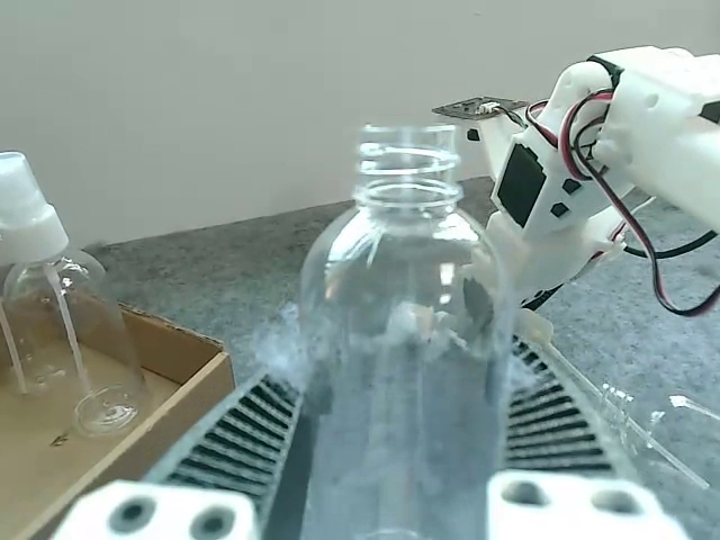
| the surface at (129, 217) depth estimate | 0.417 meters |
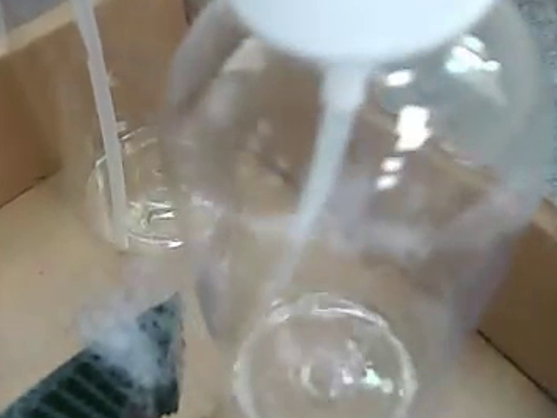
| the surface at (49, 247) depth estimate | 0.163 meters |
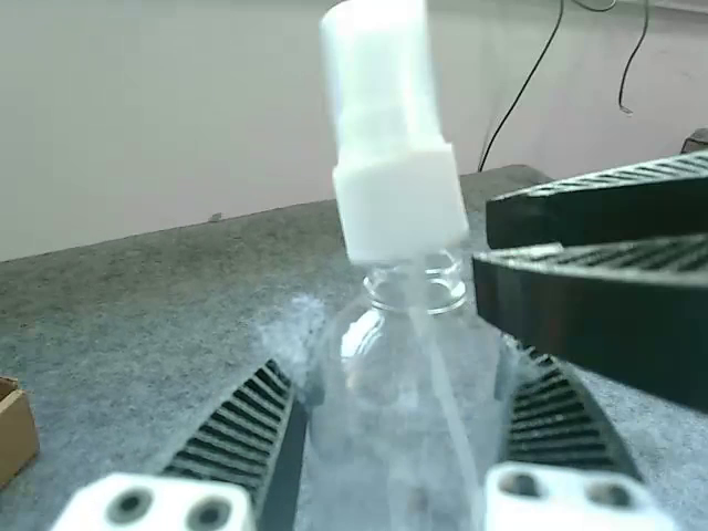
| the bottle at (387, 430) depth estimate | 0.108 meters |
